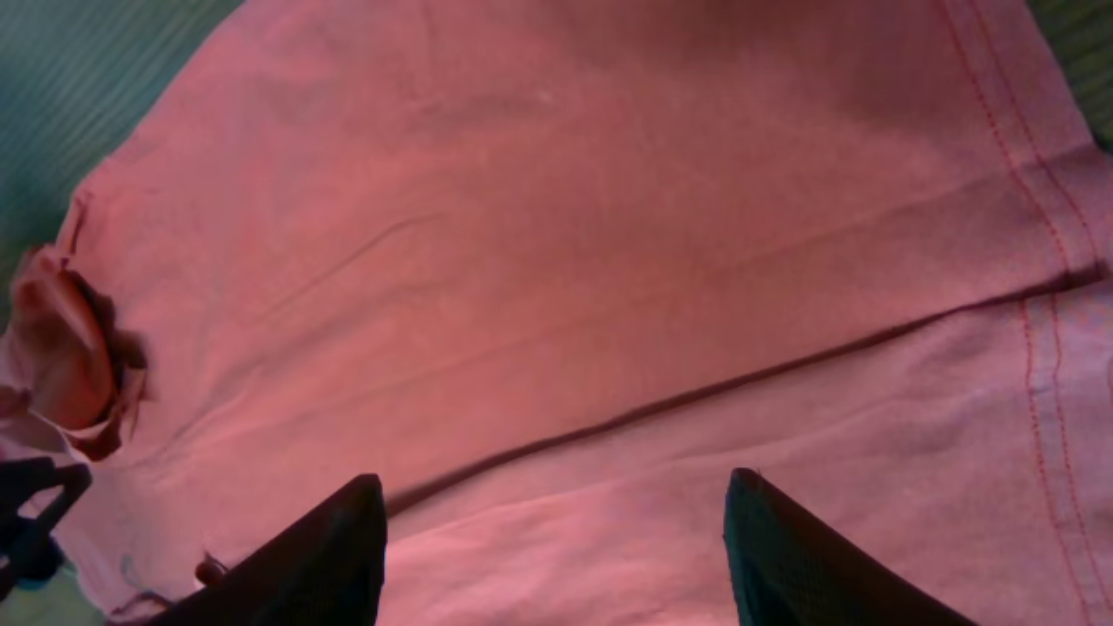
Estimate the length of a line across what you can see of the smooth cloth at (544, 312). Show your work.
Physical span ≈ 45.8 cm
Opposite edges: (119, 312), (1099, 312)
Apparent span = 1099 − 119 = 980 px
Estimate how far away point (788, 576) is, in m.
0.072
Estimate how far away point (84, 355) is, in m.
0.352
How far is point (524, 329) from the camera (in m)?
0.233
